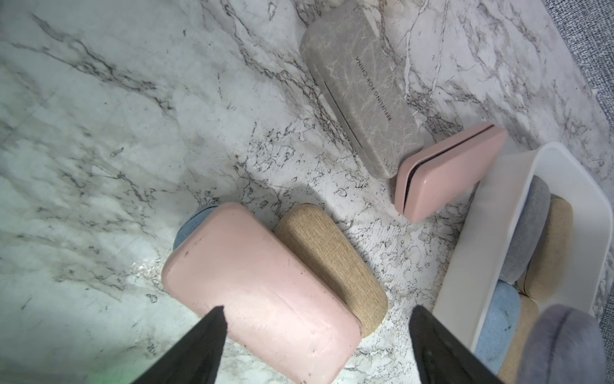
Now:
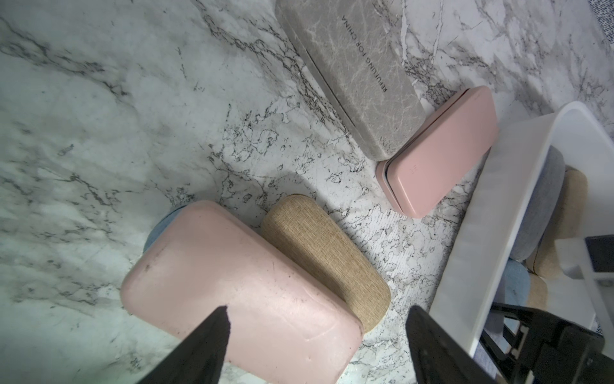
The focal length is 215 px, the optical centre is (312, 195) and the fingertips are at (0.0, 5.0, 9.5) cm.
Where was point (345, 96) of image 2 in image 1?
[355, 122]
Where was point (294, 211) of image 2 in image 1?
[306, 218]
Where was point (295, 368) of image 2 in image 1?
[300, 359]
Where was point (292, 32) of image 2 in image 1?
[312, 66]
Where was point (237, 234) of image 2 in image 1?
[261, 231]
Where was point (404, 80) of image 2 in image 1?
[406, 111]
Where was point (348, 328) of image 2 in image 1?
[349, 327]
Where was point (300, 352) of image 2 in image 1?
[306, 344]
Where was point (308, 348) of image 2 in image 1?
[313, 342]
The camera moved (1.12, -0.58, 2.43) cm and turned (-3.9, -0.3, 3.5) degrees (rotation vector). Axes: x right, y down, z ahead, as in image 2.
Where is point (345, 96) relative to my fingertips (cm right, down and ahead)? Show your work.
In image 1: (355, 122)
Lens distortion: small
Without the rotation = (355, 122) rotated by (3.9, 0.3, -3.5) degrees = (352, 103)
Parallax in x = 352 − 345 = 7 px, too small to triangulate
Depth ≈ 18.4 cm
Right of the camera ≈ 2.9 cm
Down from the camera ≈ -7.9 cm
From the fingertips = (right, down, depth) − fingertips = (2.9, -7.9, 18.4) − (0.0, 5.0, 9.5) = (2.9, -12.9, 8.9) cm
Is that point where the fingertips would close? no
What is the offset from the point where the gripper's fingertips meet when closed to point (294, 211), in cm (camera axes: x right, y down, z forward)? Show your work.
In image 1: (306, 218)
Lens distortion: small, but non-square pixels can throw off triangulation
Depth ≈ 17.8 cm
Right of the camera = (x − centre x) × depth / focal length = (294 − 312) × 17.8 / 215 = -1.5 cm
Down from the camera = (y − centre y) × depth / focal length = (211 − 195) × 17.8 / 215 = 1.3 cm
From the fingertips = (right, down, depth) − fingertips = (-1.5, 1.3, 17.8) − (0.0, 5.0, 9.5) = (-1.5, -3.7, 8.3) cm
Is that point where the fingertips would close? no
